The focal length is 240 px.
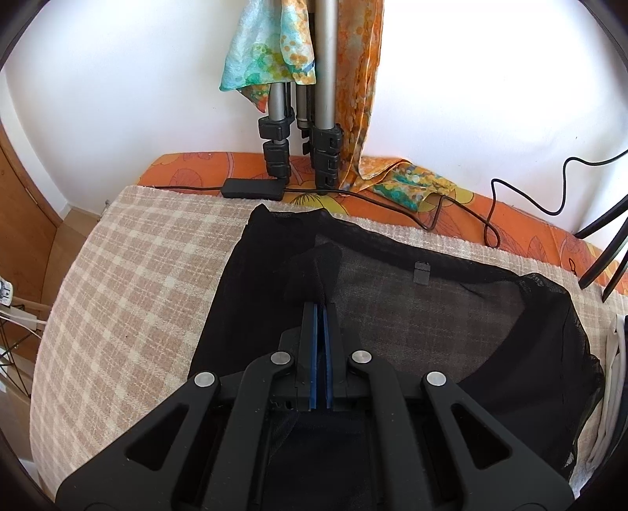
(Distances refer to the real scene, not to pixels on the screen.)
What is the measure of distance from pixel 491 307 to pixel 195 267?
25.3 centimetres

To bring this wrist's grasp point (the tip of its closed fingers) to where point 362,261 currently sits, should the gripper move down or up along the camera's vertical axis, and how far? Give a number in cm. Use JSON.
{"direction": "up", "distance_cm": 2.6}

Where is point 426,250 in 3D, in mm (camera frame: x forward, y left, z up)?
(188, -94, -2)

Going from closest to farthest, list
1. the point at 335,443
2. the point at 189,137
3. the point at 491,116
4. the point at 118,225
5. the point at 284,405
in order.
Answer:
1. the point at 284,405
2. the point at 335,443
3. the point at 491,116
4. the point at 118,225
5. the point at 189,137

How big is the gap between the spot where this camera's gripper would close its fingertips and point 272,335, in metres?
0.043

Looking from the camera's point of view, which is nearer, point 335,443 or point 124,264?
point 335,443

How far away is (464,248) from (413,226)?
0.173ft

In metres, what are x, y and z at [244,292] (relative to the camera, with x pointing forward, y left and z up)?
(0.173, 0.052, -0.032)

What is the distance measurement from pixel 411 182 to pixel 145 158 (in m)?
0.451

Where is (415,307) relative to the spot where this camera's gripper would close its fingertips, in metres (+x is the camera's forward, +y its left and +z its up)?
(0.032, -0.072, -0.006)

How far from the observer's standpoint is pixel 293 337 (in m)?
0.095

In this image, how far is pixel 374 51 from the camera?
122 mm

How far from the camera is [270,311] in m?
0.162

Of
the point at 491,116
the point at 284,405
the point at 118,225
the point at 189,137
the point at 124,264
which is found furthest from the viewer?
the point at 189,137

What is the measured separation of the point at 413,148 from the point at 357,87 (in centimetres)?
10.1

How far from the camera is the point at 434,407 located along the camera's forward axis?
5.3 centimetres

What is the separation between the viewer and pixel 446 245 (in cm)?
19.1

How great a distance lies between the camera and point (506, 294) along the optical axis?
0.511 feet

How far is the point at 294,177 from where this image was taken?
252 mm

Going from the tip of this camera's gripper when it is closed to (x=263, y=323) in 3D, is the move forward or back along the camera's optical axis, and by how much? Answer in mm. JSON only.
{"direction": "forward", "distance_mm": 29}

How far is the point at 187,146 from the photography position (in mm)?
310

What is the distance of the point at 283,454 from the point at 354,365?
10.0cm

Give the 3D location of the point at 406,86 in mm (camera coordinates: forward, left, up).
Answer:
(169, -82, 144)

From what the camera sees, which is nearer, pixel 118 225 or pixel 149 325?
pixel 149 325

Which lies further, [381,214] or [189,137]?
[189,137]

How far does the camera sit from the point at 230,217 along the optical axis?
22.4 cm

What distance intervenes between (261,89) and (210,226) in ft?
0.438
